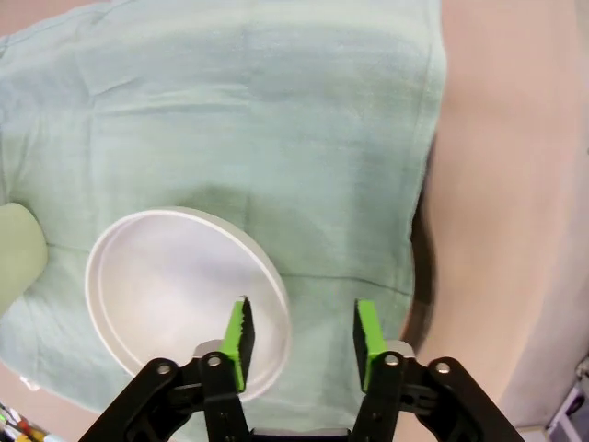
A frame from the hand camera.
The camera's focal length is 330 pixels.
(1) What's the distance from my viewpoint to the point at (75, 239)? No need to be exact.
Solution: 21 cm
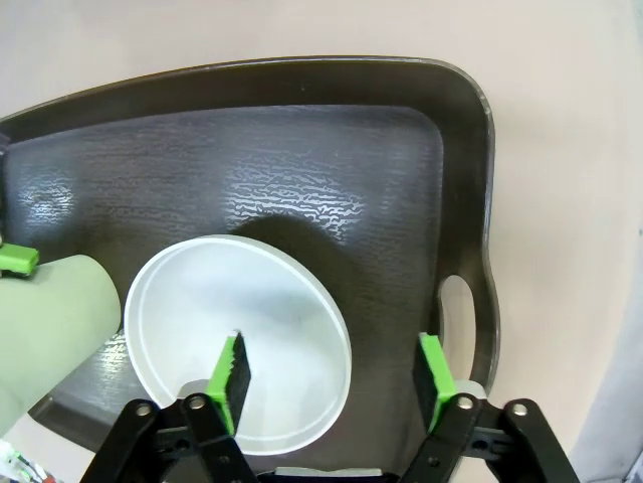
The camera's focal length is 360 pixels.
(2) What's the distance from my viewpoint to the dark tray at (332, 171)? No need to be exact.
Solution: 19 cm
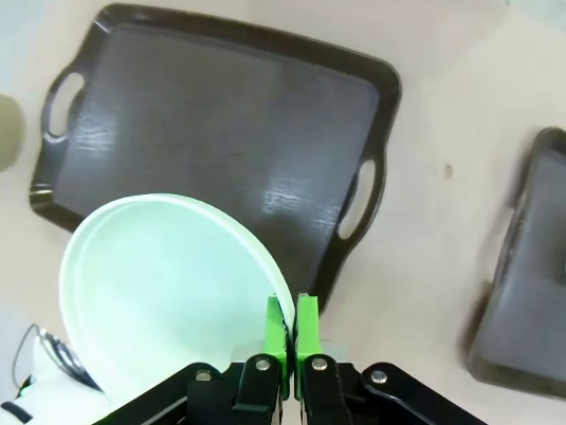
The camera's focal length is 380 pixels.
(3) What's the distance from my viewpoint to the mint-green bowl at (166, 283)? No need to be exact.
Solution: 17 cm
